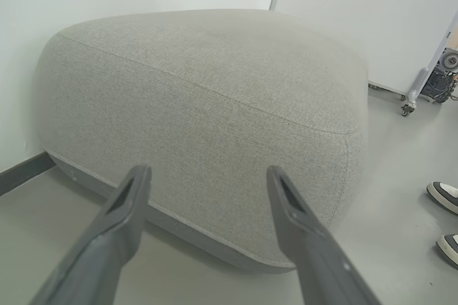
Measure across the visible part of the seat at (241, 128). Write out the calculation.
True size ≈ 51.8 cm
Edges: (58, 32), (356, 189)
Size in the image = √((356 − 58)² + (189 − 32)²) = 337 px
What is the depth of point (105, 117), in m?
0.444
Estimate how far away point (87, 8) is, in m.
0.575
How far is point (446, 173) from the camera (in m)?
1.059
